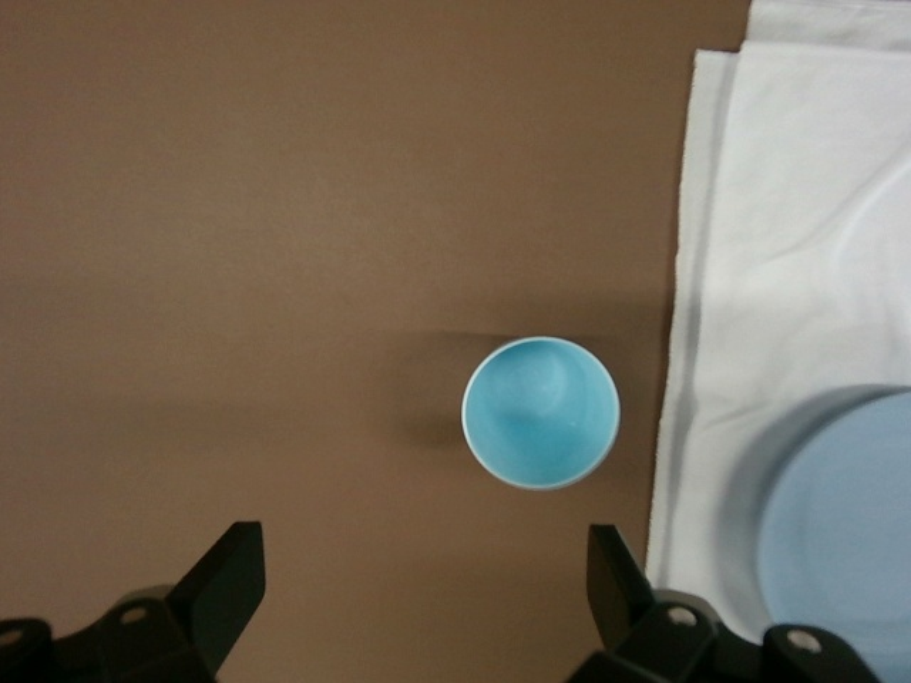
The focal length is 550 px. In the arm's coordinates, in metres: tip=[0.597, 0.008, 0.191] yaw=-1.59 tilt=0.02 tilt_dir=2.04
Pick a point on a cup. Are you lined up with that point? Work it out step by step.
Cup: at (543, 401)
Where the gripper would land: (449, 418)
Offset right in the picture: about 0.059 m
Offset up in the picture: about 0.009 m
Picture right, in the arm's axes = (cos(yaw), sin(yaw)) = (cos(-1.59), sin(-1.59)) = (-0.019, -1.000)
Picture up, in the arm's axes = (-sin(yaw), cos(yaw)) = (1.000, -0.019)
Move = offset right * picture right + offset up * picture up = 0.059 * (-0.019, -1.000) + 0.009 * (1.000, -0.019) = (0.008, -0.059) m
Target = tip + move = (0.597, 0.008) + (0.008, -0.059) = (0.605, -0.051) m
Length of the move = sqrt(0.008^2 + (-0.059)^2) = 0.060 m
Lined up (within 0.02 m)? 0.060 >= 0.02, so no
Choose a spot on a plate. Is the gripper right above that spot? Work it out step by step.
Plate: at (833, 548)
Where the gripper would land: (449, 418)
Offset right in the picture: about 0.245 m
Offset up in the picture: about -0.090 m
Picture right, in the arm's axes = (cos(yaw), sin(yaw)) = (cos(-1.59), sin(-1.59)) = (-0.019, -1.000)
Picture up, in the arm's axes = (-sin(yaw), cos(yaw)) = (1.000, -0.019)
Move = offset right * picture right + offset up * picture up = 0.245 * (-0.019, -1.000) + (-0.090) * (1.000, -0.019) = (-0.095, -0.243) m
Target = tip + move = (0.597, 0.008) + (-0.095, -0.243) = (0.502, -0.235) m
Length of the move = sqrt((-0.095)^2 + (-0.243)^2) = 0.261 m
Lined up (within 0.02 m)? 0.261 >= 0.02, so no
